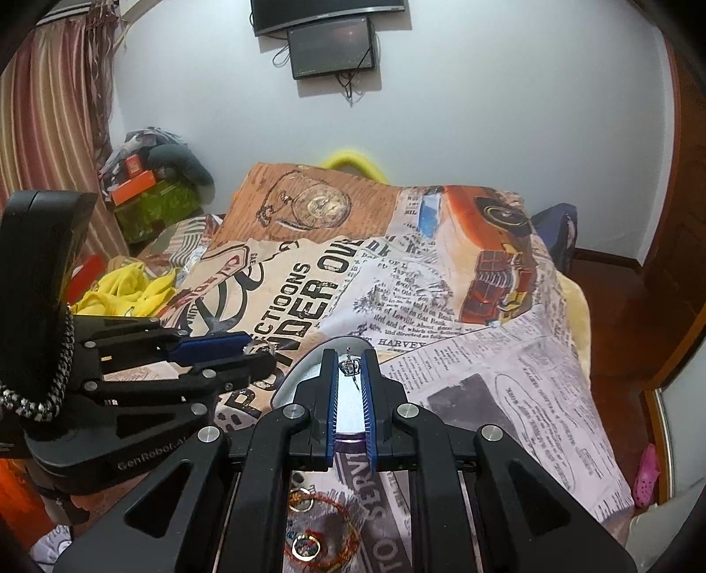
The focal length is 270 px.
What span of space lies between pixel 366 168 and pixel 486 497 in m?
1.398

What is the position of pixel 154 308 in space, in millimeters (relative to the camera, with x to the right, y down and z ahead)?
(-399, 36, 473)

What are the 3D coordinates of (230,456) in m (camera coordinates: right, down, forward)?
(-0.031, 0.045, 0.060)

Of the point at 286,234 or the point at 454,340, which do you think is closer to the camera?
the point at 454,340

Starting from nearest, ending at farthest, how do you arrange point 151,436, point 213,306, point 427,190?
point 151,436 < point 213,306 < point 427,190

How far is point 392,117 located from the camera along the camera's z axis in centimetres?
109.7

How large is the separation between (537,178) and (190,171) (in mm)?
1963

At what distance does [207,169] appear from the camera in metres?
1.472

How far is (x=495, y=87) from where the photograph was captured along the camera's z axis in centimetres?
84.6

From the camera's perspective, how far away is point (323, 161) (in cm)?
131.9

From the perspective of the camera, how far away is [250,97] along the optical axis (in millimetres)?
1137

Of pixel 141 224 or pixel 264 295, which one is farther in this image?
pixel 141 224

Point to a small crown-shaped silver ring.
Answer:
(350,366)

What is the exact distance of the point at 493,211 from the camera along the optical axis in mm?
555

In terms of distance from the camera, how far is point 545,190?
108.1cm

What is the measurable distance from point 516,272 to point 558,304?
0.092 metres

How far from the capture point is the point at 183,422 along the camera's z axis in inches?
3.26

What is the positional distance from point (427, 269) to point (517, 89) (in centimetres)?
123.5

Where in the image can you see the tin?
[309, 375]
